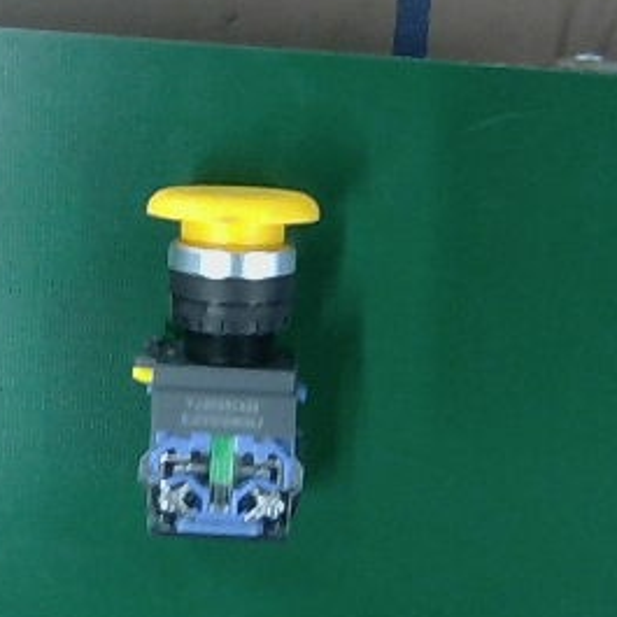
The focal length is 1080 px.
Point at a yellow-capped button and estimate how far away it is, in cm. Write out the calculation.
Pixel: (233, 217)
Opposite edges: (171, 218), (317, 218)
Size in the image = 317 - 171 = 146 px
True size ≈ 3.4 cm
Distance = focal length × true size / size in the image = 1080 × 3.4 / 146 = 25.2 cm
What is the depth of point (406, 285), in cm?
26.8
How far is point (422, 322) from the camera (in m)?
0.27
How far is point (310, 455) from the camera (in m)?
0.27
